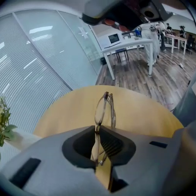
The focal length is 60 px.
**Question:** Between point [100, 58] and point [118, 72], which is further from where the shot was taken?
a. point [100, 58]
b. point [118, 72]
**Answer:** a. point [100, 58]

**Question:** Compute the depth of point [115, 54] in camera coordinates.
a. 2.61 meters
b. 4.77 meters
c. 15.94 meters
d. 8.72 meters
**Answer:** a. 2.61 meters

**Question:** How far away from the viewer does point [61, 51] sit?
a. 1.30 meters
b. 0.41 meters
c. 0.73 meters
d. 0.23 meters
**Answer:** c. 0.73 meters

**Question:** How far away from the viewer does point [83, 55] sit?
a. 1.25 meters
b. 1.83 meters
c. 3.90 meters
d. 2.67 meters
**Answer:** a. 1.25 meters

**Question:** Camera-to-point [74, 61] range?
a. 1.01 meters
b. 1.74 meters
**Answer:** a. 1.01 meters

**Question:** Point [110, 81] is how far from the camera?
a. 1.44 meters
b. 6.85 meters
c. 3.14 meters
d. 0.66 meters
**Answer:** a. 1.44 meters

